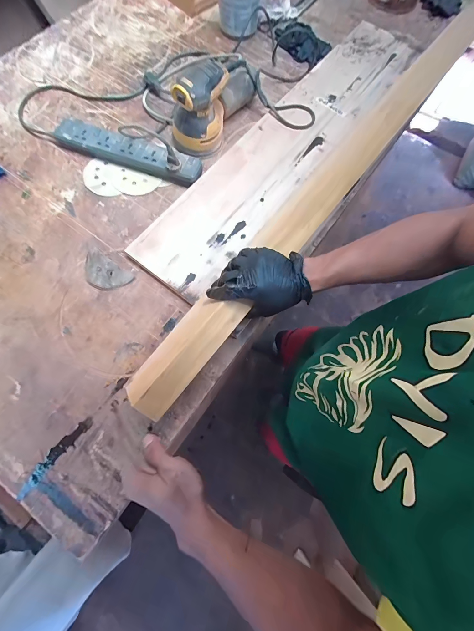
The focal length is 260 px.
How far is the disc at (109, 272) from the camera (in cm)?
52.4
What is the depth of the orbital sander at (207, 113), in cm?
60.1
